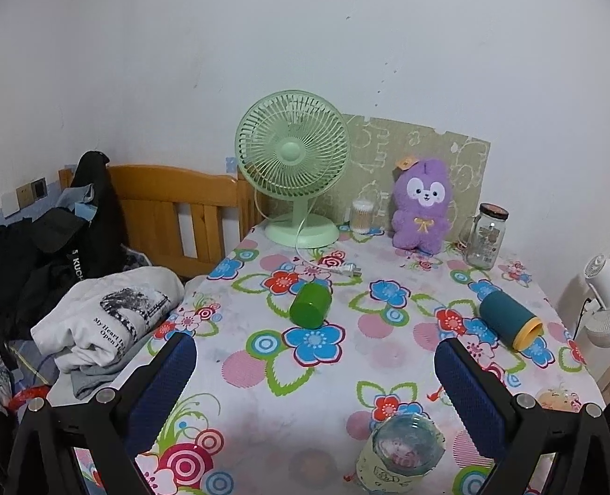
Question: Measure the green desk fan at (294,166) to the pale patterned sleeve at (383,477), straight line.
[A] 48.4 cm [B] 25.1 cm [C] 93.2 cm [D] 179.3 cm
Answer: A

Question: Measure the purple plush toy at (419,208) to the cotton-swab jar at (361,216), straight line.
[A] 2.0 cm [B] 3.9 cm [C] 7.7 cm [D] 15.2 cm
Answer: D

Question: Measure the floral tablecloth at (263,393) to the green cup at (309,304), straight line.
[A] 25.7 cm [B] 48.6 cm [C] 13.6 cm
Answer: C

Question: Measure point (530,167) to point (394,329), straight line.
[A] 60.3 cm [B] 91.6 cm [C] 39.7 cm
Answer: A

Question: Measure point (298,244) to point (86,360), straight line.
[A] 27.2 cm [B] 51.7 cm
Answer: B

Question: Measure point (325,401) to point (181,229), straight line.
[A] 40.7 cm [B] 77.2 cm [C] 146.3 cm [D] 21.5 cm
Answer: B

